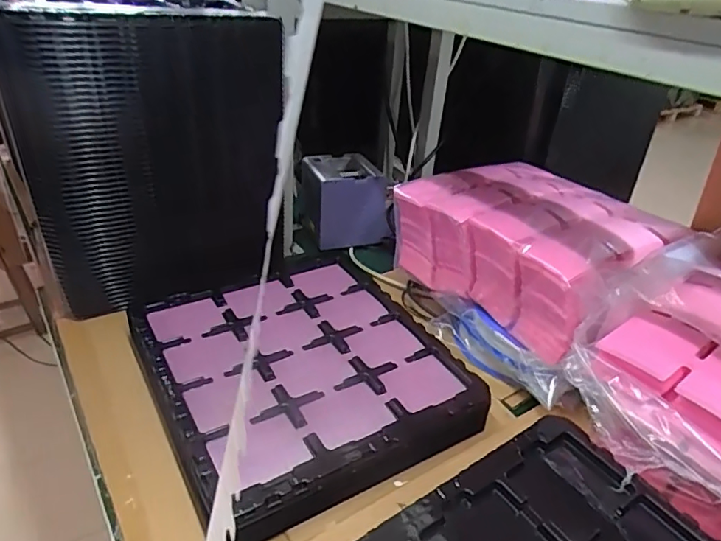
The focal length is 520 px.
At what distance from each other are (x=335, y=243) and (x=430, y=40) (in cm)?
39.2

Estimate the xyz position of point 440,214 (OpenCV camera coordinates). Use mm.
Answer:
(105, -74, 690)

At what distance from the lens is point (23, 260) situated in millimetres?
1668

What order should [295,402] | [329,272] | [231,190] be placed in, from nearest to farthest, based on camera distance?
[295,402] → [329,272] → [231,190]

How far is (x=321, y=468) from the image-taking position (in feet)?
1.68

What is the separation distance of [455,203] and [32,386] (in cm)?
140.5

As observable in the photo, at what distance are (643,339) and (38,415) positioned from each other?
58.65 inches

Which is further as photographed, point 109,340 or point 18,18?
point 109,340

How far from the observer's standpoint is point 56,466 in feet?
4.28

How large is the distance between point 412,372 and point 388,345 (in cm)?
5.3

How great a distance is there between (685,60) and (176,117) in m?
0.81

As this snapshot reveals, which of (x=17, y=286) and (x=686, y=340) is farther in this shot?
(x=17, y=286)

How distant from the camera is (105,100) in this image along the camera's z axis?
763 millimetres

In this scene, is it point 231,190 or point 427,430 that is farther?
point 231,190

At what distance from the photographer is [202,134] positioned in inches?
37.76

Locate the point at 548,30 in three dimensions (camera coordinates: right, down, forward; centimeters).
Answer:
(15.4, -19.6, 42.8)

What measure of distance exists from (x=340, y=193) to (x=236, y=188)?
0.32 metres

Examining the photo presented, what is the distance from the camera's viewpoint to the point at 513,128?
1.01 meters

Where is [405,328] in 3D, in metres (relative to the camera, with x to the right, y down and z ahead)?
(0.061, 0.078, 0.707)

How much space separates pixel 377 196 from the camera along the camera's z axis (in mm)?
923

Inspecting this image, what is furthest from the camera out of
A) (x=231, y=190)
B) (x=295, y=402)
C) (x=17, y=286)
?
(x=17, y=286)

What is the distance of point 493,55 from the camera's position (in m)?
0.90

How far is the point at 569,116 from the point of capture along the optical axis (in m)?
0.95
